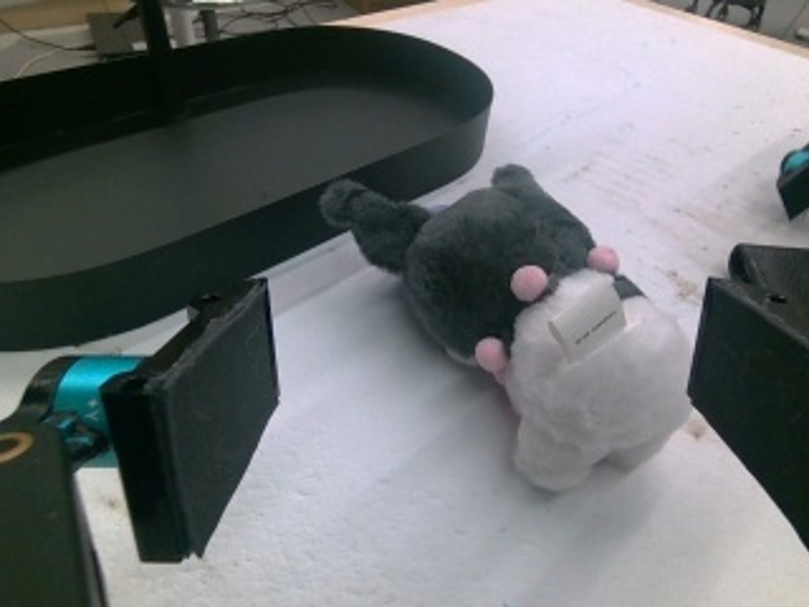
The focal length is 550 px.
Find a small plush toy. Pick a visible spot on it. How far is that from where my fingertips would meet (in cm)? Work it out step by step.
Where the fingertips would meet: at (481, 340), depth ≈ 11.4 cm
Small plush toy: at (527, 304), depth ≈ 15.8 cm
Ahead = object depth − fingertip depth = 15.8 − 11.4 = 4.4 cm
Right of the fingertips ≈ 1.7 cm
Down from the fingertips ≈ -0.7 cm
Distance = √(ahead² + right² + down²) = √(4.4² + 1.7² + (-0.7)²) = 4.8 cm
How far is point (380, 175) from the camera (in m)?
0.24
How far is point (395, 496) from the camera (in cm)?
15.6
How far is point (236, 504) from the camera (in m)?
0.15
